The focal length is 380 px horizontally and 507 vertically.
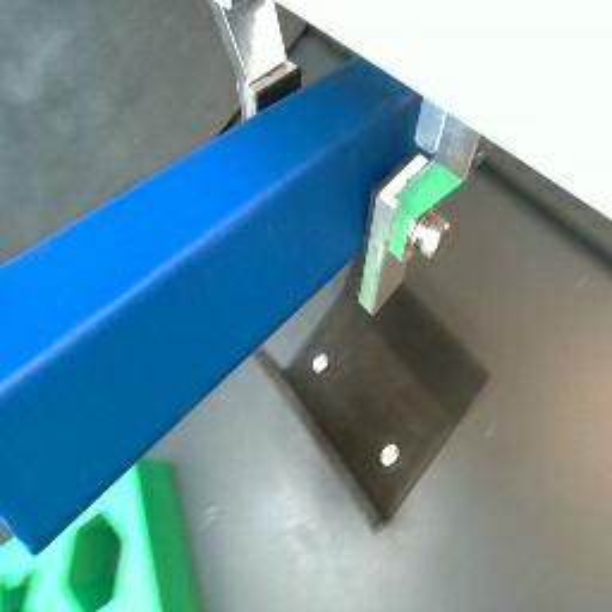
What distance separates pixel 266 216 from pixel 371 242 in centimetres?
4.1

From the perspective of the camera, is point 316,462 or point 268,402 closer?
point 316,462

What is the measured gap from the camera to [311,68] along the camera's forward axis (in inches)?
16.19

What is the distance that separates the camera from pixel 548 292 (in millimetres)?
285

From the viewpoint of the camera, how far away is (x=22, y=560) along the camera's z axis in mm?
288

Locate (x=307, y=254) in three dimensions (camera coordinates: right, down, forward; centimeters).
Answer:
(0.3, -1.3, 11.9)

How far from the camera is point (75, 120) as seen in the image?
36.7 cm

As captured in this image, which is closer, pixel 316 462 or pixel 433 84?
pixel 433 84

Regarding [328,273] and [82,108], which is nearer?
[328,273]

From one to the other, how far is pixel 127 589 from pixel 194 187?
25.1 centimetres

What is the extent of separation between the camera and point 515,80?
0.204 ft

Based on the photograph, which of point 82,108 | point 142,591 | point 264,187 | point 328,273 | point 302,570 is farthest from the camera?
point 82,108

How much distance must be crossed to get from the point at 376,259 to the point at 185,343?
0.07 meters

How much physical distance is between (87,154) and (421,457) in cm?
37.8

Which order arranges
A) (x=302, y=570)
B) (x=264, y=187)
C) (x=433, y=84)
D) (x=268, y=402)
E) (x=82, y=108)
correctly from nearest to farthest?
(x=433, y=84) → (x=264, y=187) → (x=302, y=570) → (x=268, y=402) → (x=82, y=108)

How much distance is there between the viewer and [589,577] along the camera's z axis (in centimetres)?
23.4

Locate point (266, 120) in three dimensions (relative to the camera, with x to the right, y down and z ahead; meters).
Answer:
(-0.010, -0.044, 0.118)

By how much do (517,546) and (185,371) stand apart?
10.00 inches

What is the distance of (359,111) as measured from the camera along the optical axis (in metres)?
0.12

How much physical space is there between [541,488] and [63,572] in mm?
347

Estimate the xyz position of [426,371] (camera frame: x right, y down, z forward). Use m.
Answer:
(0.096, 0.035, 0.279)

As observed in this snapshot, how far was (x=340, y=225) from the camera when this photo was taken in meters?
0.13

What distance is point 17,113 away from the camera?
35.2 cm
